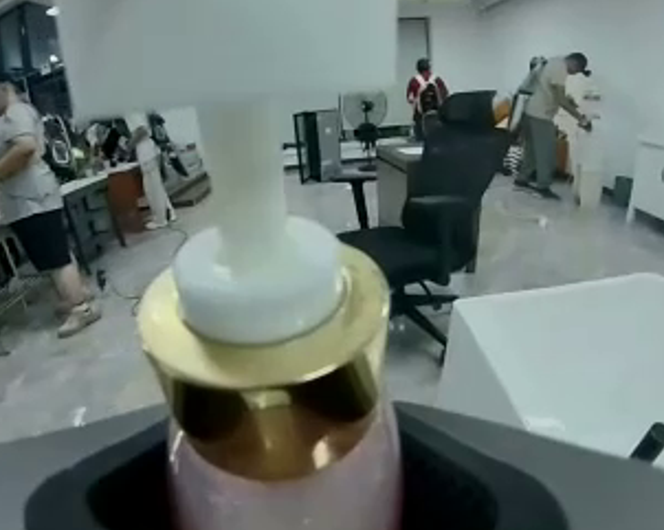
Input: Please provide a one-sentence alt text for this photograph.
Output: A close-up of a pump bottle at a robot gripper, with a black office chair and several people in a bright room behind it.
Input: Would the surface at (93, 418) be more than 2 meters from the camera in this shot?
Output: No
Input: Estimate the distance from the camera to the surface at (390, 262).
Output: Approximately 1.3 meters
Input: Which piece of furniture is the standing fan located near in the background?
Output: The fan is next to a desk, behind the black office chair.
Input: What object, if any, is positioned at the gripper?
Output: A pink pump bottle with a gold collar
